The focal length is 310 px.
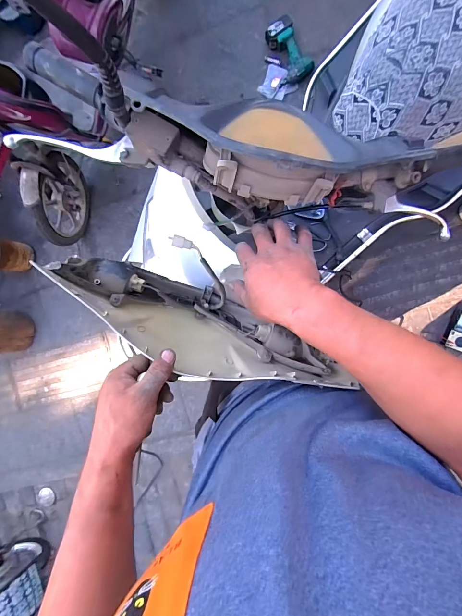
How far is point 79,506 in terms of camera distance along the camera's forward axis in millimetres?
322

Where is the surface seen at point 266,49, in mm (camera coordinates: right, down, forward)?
(165, -1195, 1416)

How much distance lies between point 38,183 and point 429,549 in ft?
4.863

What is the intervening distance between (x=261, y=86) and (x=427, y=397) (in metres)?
1.601

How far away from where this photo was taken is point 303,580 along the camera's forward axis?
0.176 m

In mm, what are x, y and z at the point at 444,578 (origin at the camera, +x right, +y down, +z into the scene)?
(112, 142, 161)

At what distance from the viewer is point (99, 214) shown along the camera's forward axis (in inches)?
62.31

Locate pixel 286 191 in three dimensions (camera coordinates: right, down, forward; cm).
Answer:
(7.0, -14.5, 38.2)

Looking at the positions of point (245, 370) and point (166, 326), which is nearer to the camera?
point (245, 370)

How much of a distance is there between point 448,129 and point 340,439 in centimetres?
77.5

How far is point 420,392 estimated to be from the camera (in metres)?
0.293

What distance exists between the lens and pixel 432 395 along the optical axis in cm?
28.7

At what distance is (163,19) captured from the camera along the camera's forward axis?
1506 mm

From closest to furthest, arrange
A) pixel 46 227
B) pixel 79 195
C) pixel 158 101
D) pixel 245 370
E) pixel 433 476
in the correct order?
pixel 433 476, pixel 158 101, pixel 245 370, pixel 46 227, pixel 79 195

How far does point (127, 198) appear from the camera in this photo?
1594mm

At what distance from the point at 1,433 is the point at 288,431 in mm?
2019

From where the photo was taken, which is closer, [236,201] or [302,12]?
[236,201]

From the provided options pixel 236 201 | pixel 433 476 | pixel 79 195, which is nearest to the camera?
pixel 433 476

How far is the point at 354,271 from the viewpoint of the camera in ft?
4.661

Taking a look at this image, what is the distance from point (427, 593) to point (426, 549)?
24 millimetres

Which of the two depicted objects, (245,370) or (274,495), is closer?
(274,495)

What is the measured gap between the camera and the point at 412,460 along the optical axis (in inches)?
12.07

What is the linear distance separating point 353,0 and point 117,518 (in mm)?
2041
